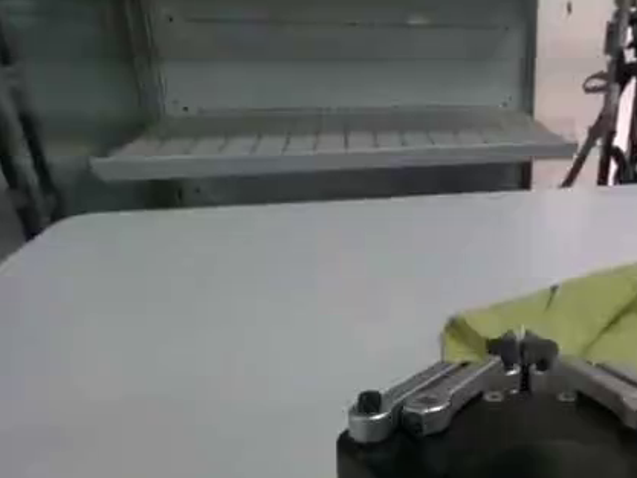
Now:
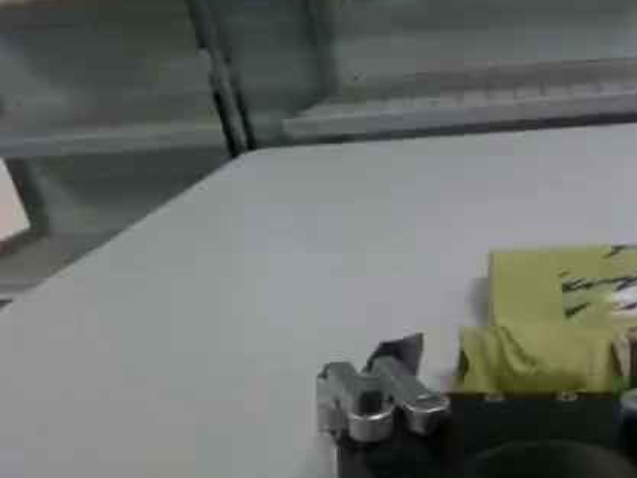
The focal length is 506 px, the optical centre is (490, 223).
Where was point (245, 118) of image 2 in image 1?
[37, 153]
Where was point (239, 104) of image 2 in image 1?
[27, 134]
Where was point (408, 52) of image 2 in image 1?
[250, 83]
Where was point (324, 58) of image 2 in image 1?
[143, 82]
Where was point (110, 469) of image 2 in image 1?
out of view
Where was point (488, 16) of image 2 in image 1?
[340, 53]
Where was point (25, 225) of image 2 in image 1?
out of view
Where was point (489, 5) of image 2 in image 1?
[342, 42]
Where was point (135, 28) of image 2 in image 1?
out of view
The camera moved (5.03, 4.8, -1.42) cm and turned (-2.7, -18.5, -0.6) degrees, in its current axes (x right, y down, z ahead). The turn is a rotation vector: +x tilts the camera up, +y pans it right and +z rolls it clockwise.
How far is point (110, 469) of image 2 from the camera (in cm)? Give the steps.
Same point in image 1: out of view, so can't triangulate
Depth ≈ 19.7 cm
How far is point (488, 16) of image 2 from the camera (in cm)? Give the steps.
Same point in image 1: (340, 53)
Lens distortion: small
Without the rotation = (340, 53) rotated by (2.7, 18.5, 0.6) degrees = (508, 33)
Shift in x = 508 - 488 = 20 px
Pixels from centre = 508 - 490 = 18 px
Depth = (focal length × move right - pixels from centre × move ahead) / shift = (506 × 5.03 - 18 × (-1.42)) / 20 = (2545.18 - (-25.56)) / 20 = 2570.74 / 20 = 128.5 cm
